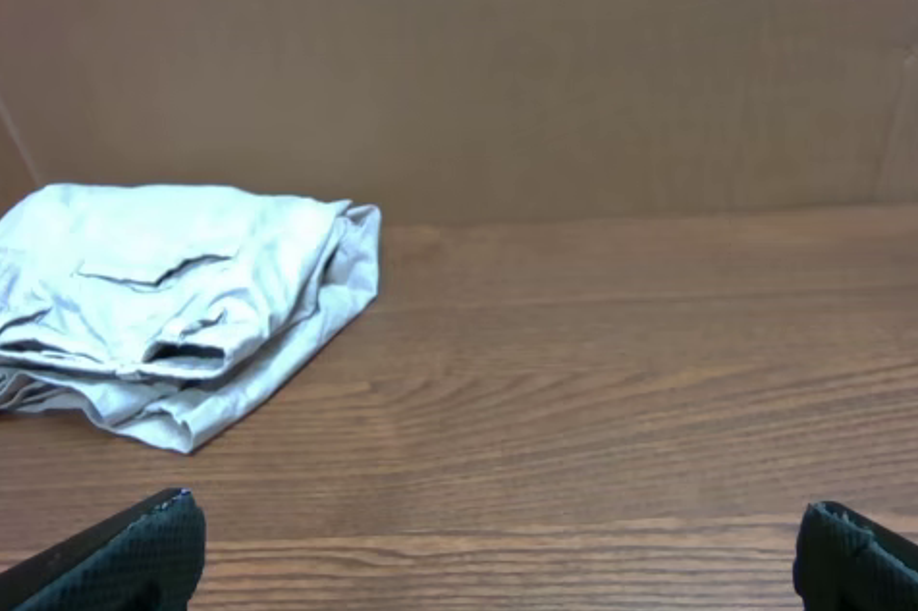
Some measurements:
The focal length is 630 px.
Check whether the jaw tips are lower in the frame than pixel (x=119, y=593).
No.
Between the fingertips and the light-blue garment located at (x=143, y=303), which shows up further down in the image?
In the image, the fingertips appear further down.
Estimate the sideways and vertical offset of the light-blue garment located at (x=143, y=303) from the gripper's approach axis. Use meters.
Move the gripper 0.246 m left and 0.115 m down.
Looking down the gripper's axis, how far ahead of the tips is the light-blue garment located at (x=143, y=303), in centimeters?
It's 31.1 cm.
